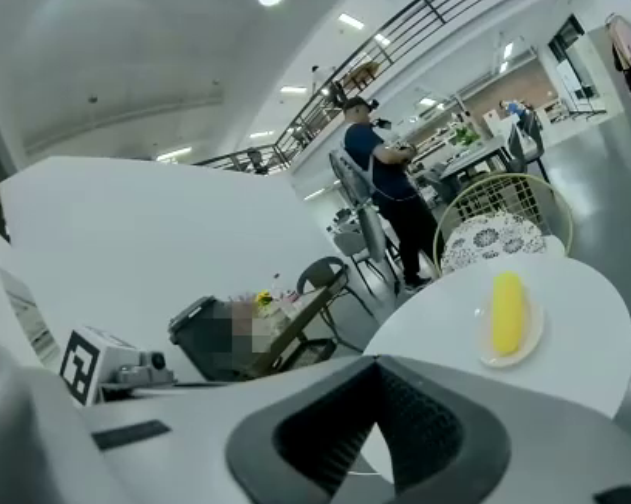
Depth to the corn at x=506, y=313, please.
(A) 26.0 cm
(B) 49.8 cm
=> (A)
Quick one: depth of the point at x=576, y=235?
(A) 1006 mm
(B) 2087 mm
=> (A)
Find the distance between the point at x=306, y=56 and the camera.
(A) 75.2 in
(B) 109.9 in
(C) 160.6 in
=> (C)
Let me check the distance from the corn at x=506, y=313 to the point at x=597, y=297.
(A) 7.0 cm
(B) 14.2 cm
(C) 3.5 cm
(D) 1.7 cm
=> (B)
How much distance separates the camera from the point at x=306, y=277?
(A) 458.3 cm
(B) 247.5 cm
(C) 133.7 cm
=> (B)
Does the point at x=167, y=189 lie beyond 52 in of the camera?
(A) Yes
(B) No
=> (A)
